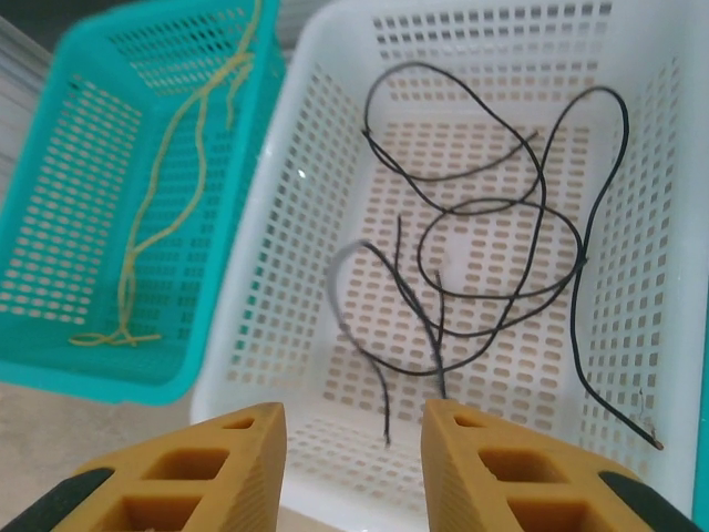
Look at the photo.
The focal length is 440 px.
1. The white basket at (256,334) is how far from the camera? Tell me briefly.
Estimated at 308mm.
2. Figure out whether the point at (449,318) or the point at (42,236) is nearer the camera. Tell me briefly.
The point at (449,318), I think.
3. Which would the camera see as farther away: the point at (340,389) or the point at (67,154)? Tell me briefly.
That would be the point at (67,154).
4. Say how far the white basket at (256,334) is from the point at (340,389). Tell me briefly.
89mm
